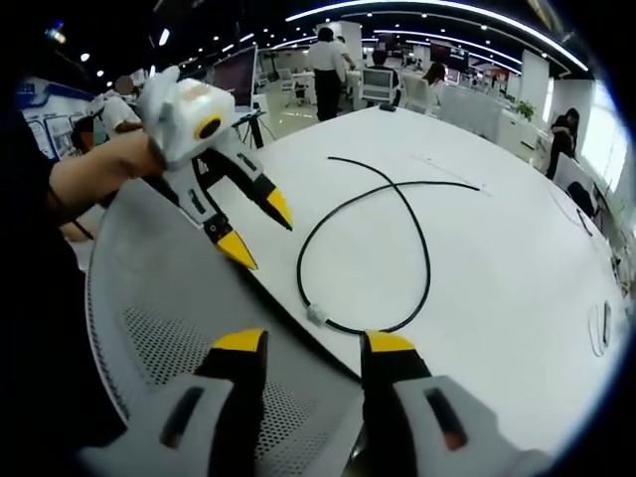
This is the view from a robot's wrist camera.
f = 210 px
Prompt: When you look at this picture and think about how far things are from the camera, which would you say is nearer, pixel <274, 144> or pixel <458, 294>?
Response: pixel <458, 294>

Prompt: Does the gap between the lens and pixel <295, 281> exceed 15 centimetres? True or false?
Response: true

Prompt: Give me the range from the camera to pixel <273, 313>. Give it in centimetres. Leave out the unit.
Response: 30.6

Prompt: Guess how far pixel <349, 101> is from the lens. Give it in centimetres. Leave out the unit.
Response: 300.3

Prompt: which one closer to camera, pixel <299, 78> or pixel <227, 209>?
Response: pixel <227, 209>

